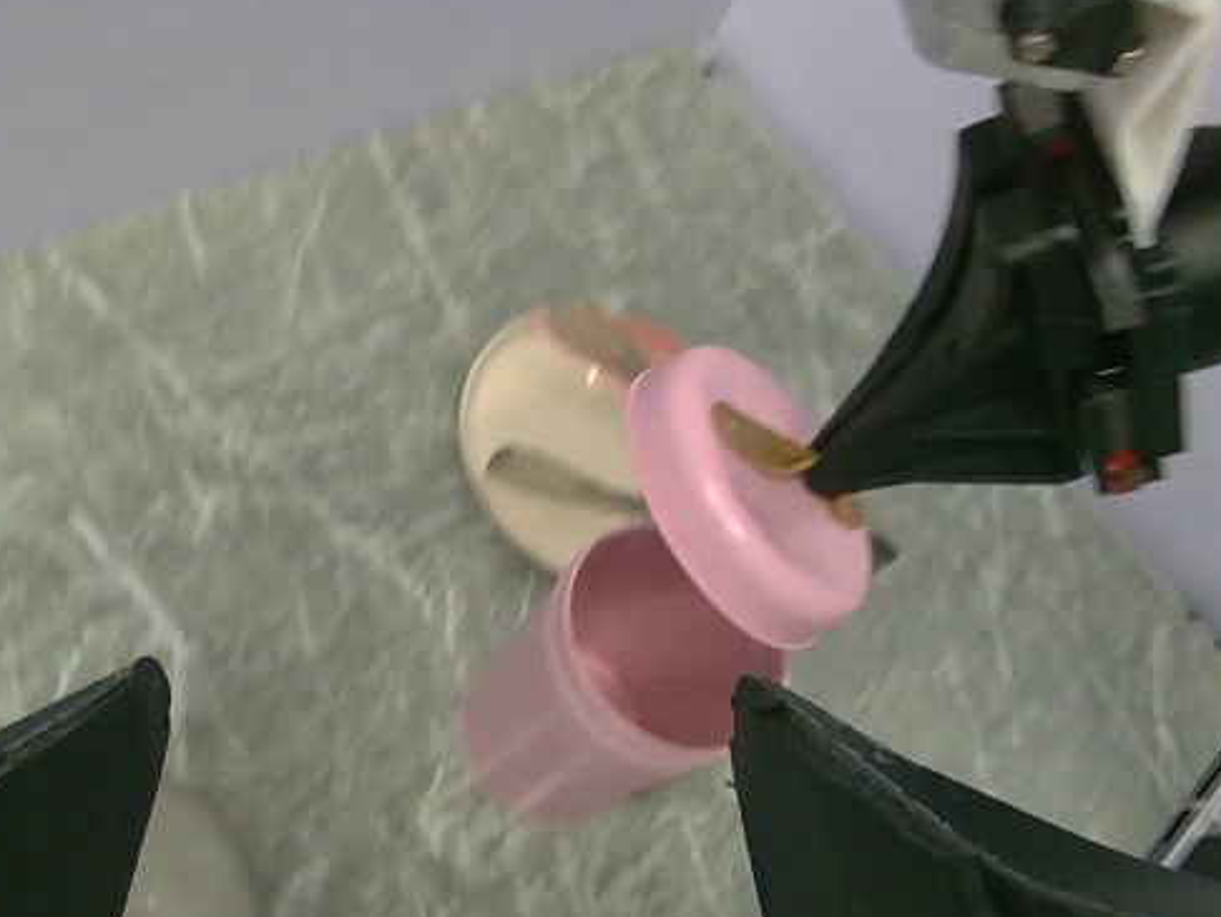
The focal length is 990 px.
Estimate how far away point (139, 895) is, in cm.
30.7
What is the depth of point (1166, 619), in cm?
73.0
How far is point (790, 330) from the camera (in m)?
0.74
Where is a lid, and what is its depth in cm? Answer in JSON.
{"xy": [754, 538], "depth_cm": 29.7}
